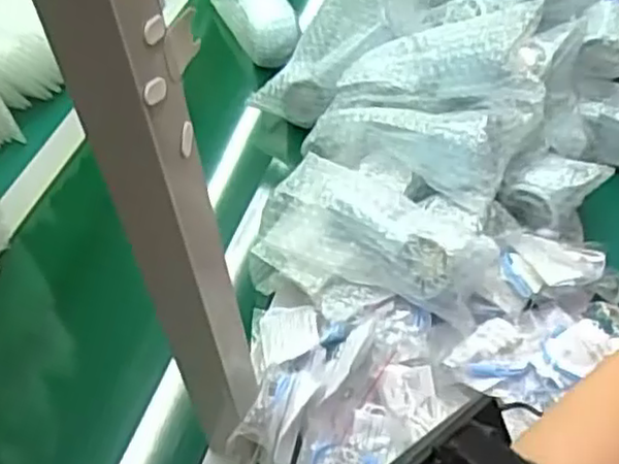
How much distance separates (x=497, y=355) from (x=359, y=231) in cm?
15.0

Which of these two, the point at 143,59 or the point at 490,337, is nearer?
the point at 143,59

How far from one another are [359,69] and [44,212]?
47.0cm

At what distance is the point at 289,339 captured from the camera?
64.6 cm

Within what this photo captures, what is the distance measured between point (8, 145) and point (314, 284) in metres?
0.465

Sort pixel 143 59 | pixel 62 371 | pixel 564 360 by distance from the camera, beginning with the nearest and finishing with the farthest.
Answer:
pixel 143 59
pixel 564 360
pixel 62 371

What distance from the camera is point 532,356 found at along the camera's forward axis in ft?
1.939

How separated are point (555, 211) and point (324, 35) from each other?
31.2cm

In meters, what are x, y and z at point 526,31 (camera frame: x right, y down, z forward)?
(0.197, -0.182, 0.674)

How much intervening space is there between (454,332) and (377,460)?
0.425ft

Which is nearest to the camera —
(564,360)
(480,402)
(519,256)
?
(480,402)

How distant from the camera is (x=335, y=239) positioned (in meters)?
0.632

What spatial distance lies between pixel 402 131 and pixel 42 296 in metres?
0.481

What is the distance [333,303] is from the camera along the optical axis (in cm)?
63.6

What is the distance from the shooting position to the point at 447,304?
1.939 ft

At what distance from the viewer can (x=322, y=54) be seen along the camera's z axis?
0.809 m

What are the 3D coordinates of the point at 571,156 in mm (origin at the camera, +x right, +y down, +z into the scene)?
(249, -72, 706)

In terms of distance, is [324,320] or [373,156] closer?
[324,320]

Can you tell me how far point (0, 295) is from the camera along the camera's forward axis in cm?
79.4

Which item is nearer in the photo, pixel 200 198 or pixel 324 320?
pixel 200 198

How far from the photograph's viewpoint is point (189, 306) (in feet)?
1.456

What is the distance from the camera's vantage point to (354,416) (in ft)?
1.800

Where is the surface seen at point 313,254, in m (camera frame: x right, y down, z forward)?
(0.003, 0.020, 0.645)
